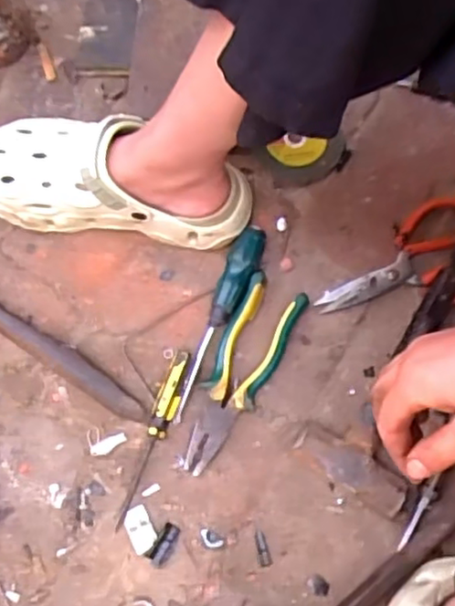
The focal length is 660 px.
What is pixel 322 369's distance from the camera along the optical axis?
62.5 cm

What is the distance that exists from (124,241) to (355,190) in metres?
0.244

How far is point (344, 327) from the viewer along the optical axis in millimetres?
639

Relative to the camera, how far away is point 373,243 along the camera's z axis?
2.181 ft

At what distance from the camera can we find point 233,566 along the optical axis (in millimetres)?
578

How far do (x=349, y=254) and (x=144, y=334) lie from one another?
0.718 feet

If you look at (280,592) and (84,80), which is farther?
(84,80)

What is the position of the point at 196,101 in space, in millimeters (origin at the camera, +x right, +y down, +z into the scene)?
(-23, -150, 482)

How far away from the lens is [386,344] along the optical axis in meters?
0.644

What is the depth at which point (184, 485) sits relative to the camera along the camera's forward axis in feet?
1.931

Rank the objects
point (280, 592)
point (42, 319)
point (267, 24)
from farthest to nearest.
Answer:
point (42, 319) > point (280, 592) > point (267, 24)

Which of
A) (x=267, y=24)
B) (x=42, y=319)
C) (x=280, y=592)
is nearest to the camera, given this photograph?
(x=267, y=24)

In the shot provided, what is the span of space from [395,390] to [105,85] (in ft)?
1.525

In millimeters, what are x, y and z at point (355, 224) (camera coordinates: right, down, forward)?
(132, -81, 671)

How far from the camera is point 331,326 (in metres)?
0.635

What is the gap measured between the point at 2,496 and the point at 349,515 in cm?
30.6

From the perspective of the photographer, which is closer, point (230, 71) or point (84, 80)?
point (230, 71)

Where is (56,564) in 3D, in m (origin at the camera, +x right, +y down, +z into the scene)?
(-0.145, 0.222, 0.568)

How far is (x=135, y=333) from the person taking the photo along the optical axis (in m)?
0.629

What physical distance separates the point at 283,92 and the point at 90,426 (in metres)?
0.361

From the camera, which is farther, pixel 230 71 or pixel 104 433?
pixel 104 433

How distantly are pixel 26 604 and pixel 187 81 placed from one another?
17.50 inches

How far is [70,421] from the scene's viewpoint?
602mm
